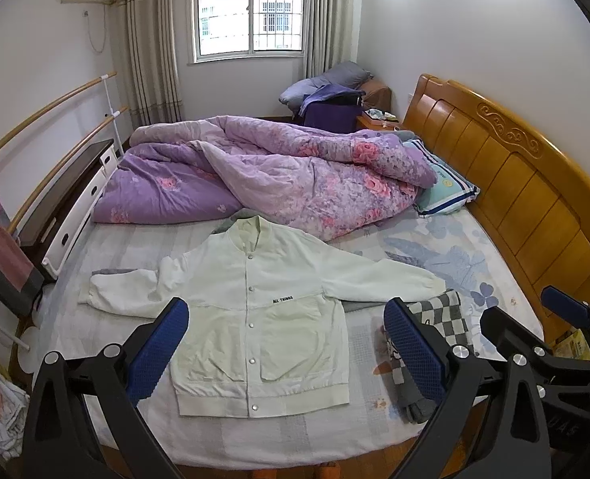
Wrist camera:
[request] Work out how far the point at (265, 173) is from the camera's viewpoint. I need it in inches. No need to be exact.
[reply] Around 39 in.
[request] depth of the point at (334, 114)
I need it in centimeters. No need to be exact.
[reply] It's about 199 cm away.
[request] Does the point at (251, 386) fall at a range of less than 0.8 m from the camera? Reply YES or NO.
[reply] YES
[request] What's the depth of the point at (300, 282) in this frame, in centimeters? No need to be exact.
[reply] About 80 cm from the camera.
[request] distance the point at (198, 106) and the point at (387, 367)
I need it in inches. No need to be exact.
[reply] Approximately 127 in.
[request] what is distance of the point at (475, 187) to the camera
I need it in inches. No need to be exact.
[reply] Roughly 41 in.
